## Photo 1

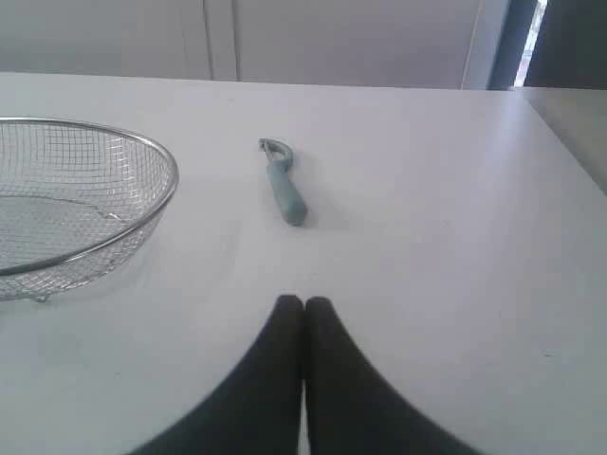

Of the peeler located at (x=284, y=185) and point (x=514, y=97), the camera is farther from point (x=514, y=97).
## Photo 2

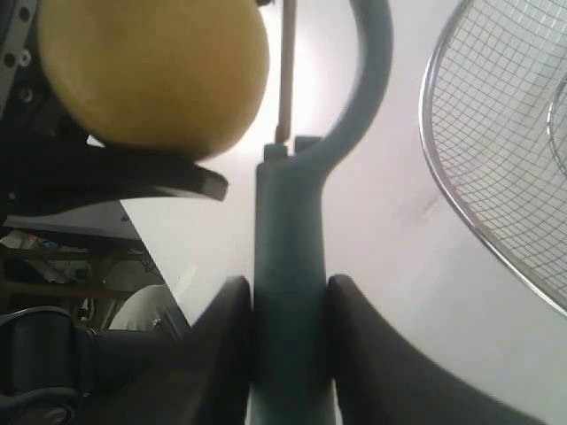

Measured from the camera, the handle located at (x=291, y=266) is 10.4 cm away.
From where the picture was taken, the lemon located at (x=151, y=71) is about 9.9 cm away.
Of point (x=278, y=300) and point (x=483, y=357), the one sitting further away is point (x=483, y=357).
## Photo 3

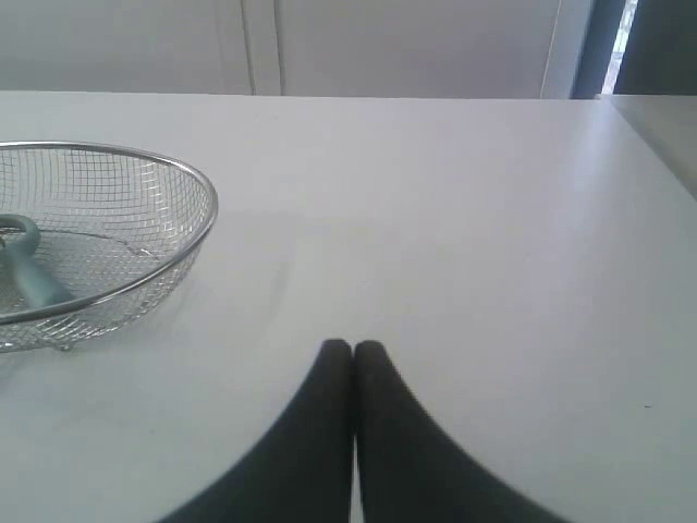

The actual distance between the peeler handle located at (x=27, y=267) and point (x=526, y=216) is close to 39.1 cm.
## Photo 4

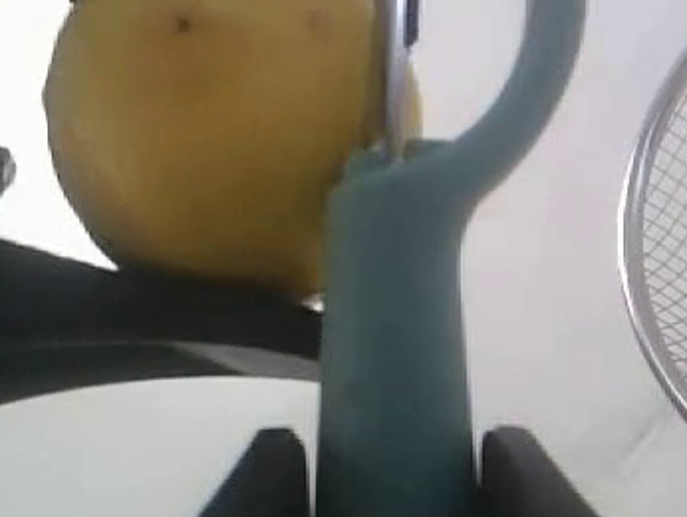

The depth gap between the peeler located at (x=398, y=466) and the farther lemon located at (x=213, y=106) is 2.2 cm.
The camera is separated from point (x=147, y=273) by 13.3 cm.
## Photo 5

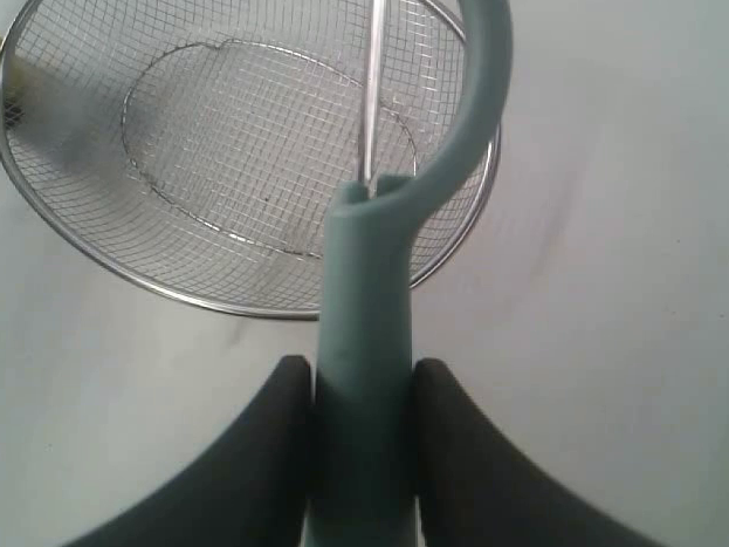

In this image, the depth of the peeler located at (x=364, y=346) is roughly 11.4 cm.
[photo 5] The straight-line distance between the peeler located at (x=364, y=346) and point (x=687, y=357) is 25.5 cm.
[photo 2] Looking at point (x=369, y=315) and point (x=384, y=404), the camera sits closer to point (x=384, y=404).
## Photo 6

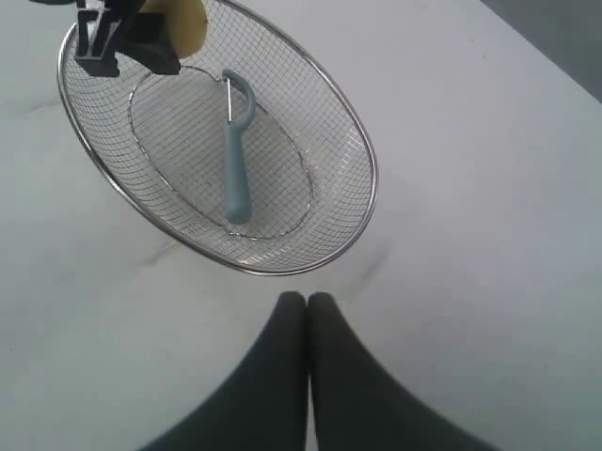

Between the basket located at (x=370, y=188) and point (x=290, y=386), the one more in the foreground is point (x=290, y=386).
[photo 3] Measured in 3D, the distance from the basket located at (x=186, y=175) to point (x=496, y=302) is 24.8 cm.
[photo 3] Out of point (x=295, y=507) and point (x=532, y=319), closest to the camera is point (x=295, y=507).
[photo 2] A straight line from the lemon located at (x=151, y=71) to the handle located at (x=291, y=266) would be 5.5 cm long.
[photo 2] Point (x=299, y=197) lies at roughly 10.9 cm from the camera.
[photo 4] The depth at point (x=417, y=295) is 10.9 cm.
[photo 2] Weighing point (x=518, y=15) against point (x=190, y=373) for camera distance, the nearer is point (x=190, y=373).
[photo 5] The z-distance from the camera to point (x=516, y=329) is 32.5 cm.
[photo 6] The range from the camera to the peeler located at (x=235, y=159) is 44.1 cm.
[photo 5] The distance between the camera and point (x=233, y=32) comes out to 39.0 cm.
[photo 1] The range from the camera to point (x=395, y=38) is 91.2 cm.
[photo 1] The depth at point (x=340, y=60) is 94.8 cm.
